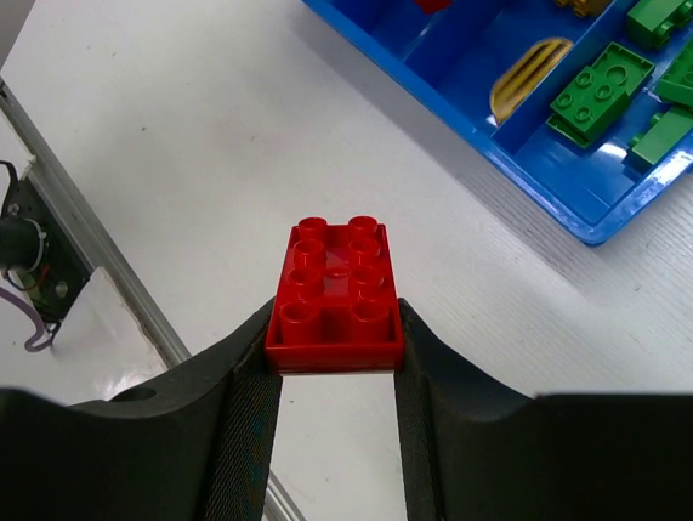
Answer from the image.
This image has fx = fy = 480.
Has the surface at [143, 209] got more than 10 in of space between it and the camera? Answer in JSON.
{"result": true}
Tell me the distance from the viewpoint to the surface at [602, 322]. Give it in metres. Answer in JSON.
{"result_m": 0.304}
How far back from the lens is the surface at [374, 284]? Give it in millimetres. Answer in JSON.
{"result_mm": 123}
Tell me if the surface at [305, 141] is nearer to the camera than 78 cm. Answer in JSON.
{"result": true}
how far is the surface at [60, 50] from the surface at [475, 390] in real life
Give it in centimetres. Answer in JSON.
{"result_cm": 73.1}
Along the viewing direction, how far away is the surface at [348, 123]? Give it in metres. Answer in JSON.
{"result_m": 0.405}
